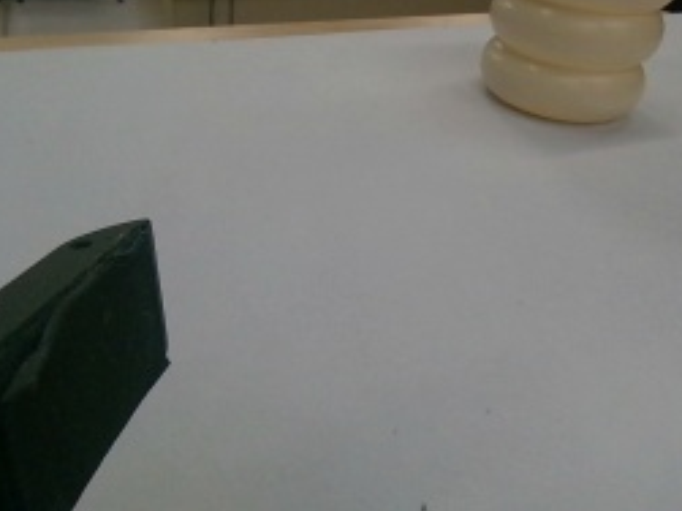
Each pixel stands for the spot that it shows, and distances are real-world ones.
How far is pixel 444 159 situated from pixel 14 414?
258mm

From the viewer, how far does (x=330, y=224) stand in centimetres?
24.1

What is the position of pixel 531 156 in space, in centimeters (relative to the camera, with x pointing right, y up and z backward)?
(10.1, 5.3, -30.4)

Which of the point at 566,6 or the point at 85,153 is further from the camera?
the point at 566,6

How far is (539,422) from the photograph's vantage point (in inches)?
6.57

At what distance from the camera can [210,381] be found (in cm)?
17.4

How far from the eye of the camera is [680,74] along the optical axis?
43.6 cm

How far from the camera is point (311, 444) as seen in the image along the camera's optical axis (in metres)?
0.158

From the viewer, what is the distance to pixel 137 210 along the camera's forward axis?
0.790ft

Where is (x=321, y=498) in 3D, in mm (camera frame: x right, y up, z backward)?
(-4, -59, -146)

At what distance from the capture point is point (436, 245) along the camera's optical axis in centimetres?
23.4

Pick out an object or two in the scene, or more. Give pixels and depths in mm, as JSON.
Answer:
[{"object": "cup", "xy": [585, 20], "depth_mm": 308}]

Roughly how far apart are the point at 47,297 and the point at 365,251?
0.541ft

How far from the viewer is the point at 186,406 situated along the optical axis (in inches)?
6.55

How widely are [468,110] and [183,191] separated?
18.2cm

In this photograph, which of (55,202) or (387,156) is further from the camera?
(387,156)

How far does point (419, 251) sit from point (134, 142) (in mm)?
150

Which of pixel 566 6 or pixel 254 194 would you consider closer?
pixel 254 194
